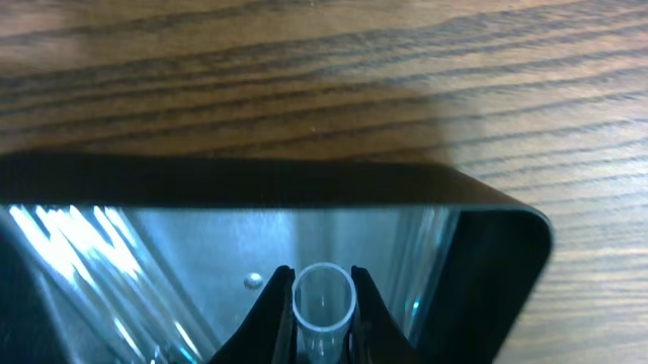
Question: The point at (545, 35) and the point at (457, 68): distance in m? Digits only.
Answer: 0.033

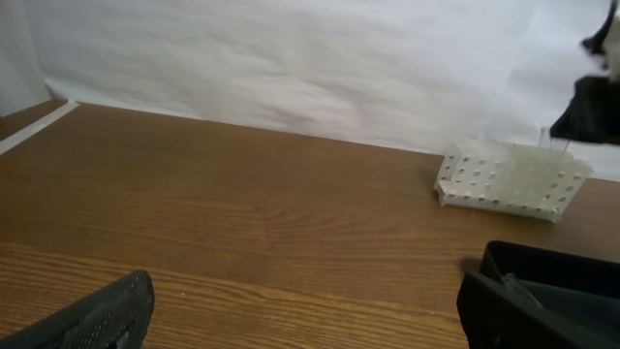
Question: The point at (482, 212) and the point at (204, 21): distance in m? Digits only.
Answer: 0.558

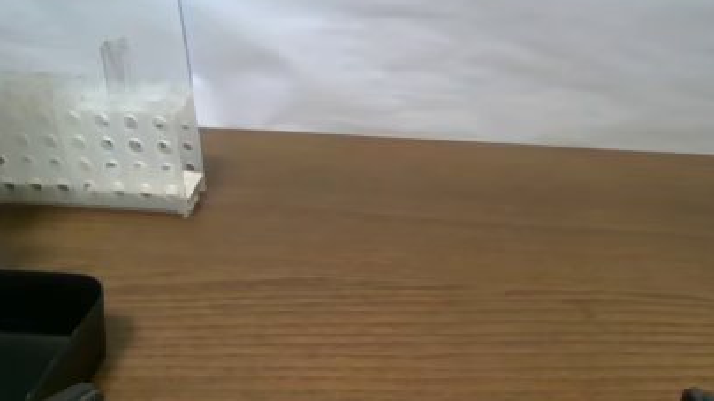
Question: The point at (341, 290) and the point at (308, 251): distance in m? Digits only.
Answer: 0.054

